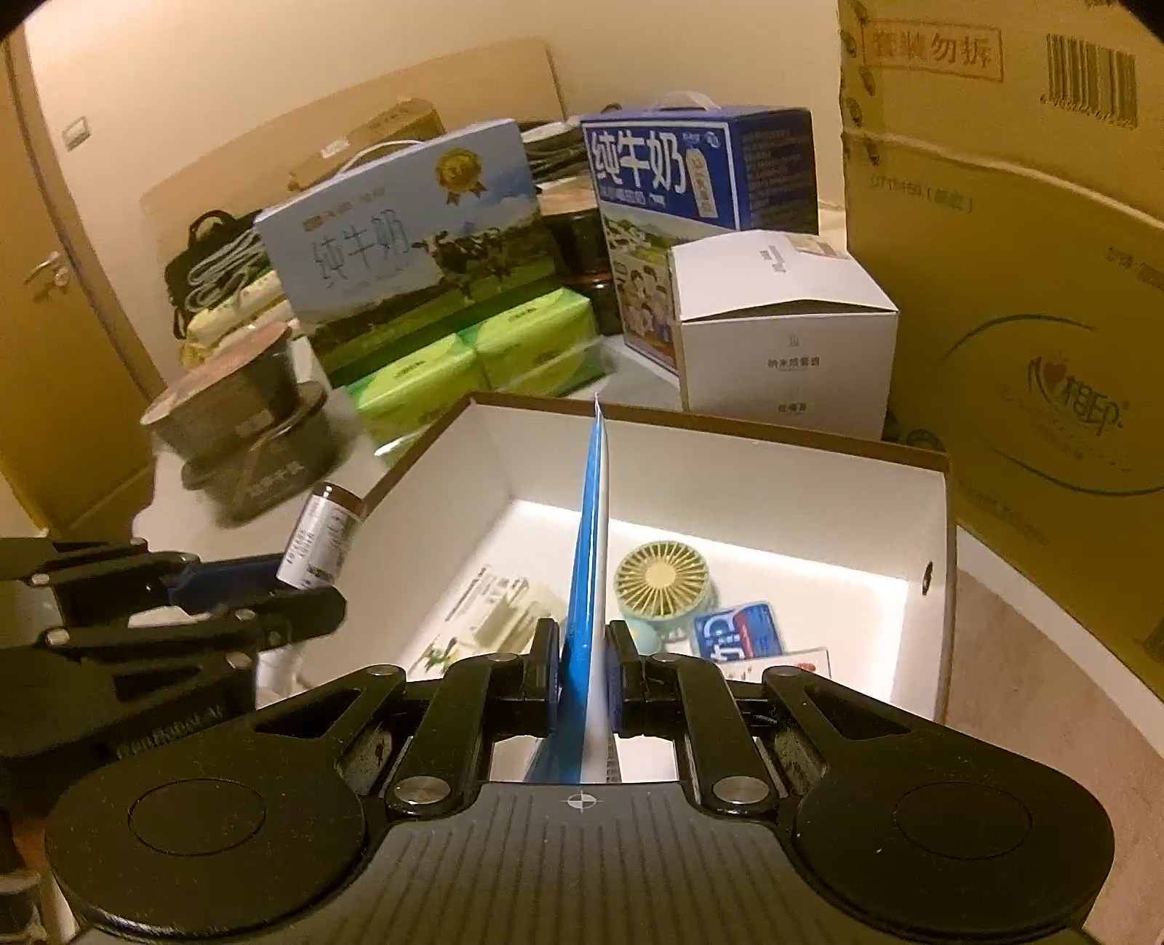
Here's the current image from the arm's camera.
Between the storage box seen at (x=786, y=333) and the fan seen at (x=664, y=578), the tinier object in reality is the fan.
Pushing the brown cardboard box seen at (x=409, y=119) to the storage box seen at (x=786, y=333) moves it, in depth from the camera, closer
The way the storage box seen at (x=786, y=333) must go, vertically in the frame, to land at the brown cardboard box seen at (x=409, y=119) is up.
